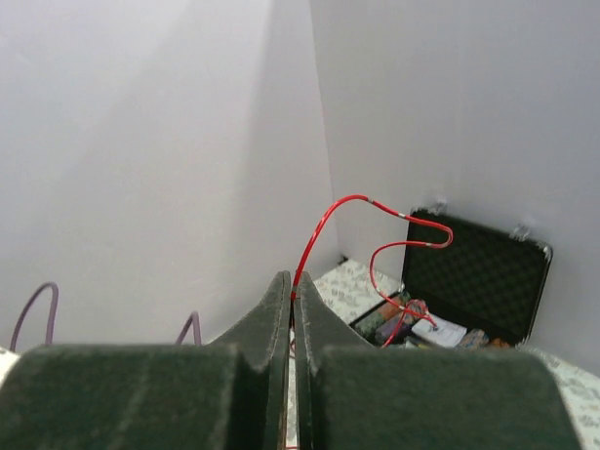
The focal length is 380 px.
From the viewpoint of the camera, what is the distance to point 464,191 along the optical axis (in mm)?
804

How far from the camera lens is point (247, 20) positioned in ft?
2.71

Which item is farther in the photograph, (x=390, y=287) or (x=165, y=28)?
(x=390, y=287)

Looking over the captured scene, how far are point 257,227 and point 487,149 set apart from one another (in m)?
0.56

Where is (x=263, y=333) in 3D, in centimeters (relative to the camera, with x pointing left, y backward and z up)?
(0.8, -8.5, -2.4)

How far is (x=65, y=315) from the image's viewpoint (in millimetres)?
757

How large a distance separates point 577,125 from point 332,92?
54.6cm

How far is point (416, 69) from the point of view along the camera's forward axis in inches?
30.77

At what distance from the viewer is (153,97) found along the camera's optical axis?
0.75 metres

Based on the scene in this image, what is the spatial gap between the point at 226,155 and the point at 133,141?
20.9 cm

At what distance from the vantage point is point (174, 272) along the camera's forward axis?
2.897 ft

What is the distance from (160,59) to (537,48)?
26.03 inches

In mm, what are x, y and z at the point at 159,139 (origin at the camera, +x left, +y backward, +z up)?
(287, -780, 175)

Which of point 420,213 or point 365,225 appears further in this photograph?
point 365,225

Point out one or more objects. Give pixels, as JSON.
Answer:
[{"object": "red cable", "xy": [326, 219]}]

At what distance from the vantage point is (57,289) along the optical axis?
73.3 cm

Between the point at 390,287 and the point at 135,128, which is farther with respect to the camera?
the point at 390,287

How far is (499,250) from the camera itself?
75.2 cm
